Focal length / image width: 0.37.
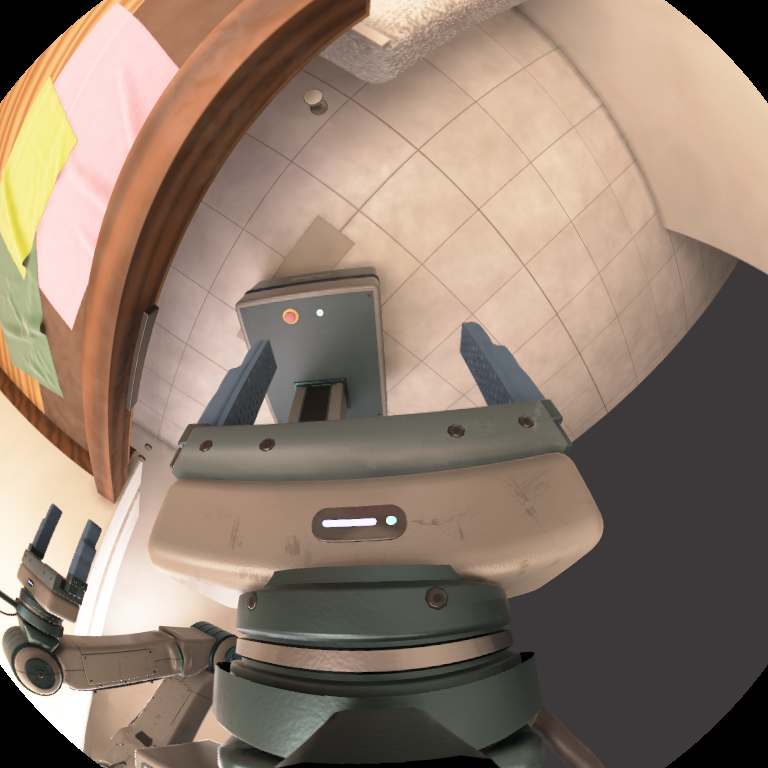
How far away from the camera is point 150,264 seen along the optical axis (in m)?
0.223

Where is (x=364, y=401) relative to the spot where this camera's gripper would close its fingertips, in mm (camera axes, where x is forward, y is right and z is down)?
(844, -58, 84)

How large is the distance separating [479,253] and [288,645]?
3.708 ft

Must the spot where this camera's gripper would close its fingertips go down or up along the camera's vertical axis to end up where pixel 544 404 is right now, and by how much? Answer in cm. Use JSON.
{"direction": "down", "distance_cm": 3.0}

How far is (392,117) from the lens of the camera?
653mm

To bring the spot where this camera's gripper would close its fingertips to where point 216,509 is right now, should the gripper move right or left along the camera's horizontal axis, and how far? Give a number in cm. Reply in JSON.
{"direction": "left", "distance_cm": 2.8}

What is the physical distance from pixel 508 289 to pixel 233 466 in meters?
1.190

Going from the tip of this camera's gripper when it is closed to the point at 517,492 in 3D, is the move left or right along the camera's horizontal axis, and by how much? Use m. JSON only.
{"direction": "right", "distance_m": 0.039}

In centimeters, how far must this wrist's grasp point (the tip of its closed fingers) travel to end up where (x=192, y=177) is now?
25.3

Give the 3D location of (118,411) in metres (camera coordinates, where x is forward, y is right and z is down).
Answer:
(0.331, -0.442, 0.046)

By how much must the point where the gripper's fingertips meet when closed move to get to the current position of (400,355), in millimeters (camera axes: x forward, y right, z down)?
(1043, 80, -98)

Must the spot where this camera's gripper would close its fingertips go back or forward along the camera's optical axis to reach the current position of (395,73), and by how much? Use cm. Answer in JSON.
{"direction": "forward", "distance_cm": 16.1}

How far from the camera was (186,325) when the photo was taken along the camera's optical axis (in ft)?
3.410

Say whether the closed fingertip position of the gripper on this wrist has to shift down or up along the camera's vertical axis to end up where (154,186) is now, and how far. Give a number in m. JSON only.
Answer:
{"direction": "up", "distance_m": 0.147}

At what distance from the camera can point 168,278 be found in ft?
2.967

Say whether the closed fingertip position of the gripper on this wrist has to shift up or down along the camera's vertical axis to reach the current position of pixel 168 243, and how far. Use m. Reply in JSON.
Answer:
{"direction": "up", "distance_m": 0.137}

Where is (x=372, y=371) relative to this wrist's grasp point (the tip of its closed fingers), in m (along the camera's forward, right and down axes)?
(0.771, -0.027, -0.018)

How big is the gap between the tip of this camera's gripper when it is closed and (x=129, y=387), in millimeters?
392

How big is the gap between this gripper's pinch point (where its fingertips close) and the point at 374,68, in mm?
562

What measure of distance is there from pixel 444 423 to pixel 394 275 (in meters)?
1.012
